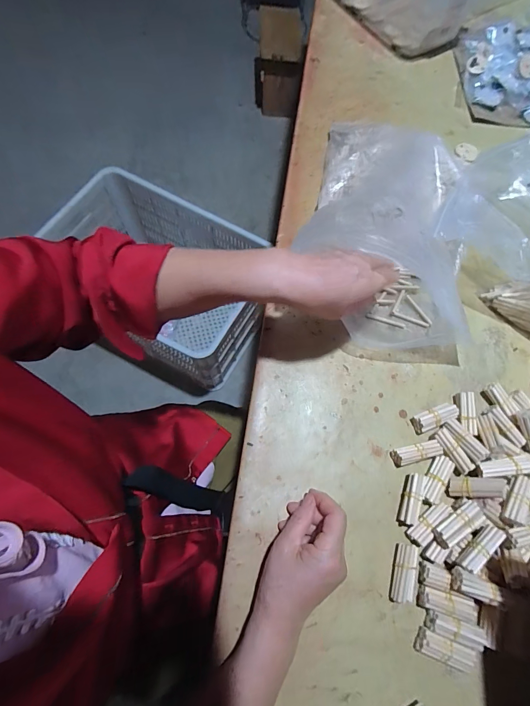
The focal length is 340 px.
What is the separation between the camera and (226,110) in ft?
5.884

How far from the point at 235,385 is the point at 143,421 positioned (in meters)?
0.671

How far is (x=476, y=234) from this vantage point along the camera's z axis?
1.469 ft

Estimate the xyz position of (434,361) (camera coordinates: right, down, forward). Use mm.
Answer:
(235, 15, 451)

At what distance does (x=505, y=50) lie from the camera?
700 mm

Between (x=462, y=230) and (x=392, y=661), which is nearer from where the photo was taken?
(x=392, y=661)

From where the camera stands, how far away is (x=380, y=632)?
1.068 ft

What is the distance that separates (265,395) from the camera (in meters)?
0.417

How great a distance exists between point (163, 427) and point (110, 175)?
38.45 inches

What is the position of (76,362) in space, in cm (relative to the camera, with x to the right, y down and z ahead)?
(-61.8, 4.4, 116.8)

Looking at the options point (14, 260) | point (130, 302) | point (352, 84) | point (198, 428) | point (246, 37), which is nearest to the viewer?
point (14, 260)

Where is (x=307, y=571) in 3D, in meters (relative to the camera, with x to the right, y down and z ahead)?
(0.039, 0.199, 0.289)

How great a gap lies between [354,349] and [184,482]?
30.8 centimetres

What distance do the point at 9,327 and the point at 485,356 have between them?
21.51 inches

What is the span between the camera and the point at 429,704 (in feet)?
0.989

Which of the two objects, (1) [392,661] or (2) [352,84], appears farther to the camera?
(2) [352,84]

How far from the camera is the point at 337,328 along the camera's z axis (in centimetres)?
45.7

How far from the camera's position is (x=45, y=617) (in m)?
0.232

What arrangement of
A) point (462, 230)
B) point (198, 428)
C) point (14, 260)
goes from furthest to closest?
point (198, 428), point (462, 230), point (14, 260)

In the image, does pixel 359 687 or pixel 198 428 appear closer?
pixel 359 687

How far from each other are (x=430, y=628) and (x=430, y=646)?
1.5 cm

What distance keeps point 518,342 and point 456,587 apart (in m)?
0.342

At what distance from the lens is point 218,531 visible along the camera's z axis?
0.581 m
